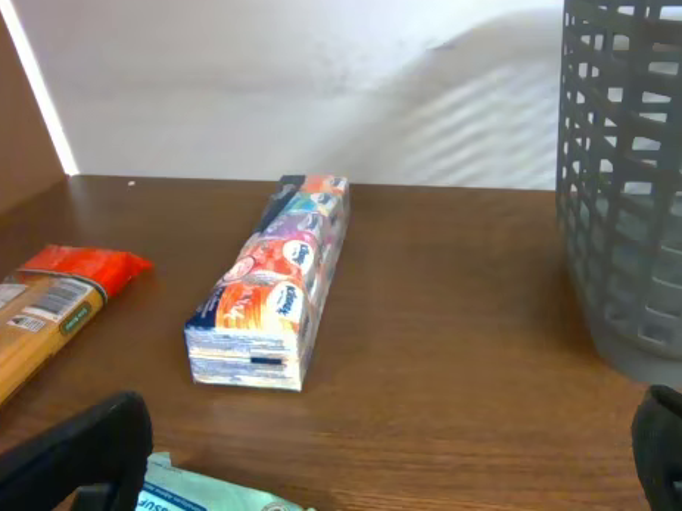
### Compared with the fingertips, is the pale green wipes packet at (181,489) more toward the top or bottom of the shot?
bottom

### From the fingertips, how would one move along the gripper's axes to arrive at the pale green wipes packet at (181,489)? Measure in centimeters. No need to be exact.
11 to the left; 13 down; 8 forward

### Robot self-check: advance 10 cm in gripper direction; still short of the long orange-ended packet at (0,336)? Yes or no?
yes

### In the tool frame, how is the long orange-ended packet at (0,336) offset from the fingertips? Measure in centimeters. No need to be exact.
28 to the left; 13 down; 20 forward

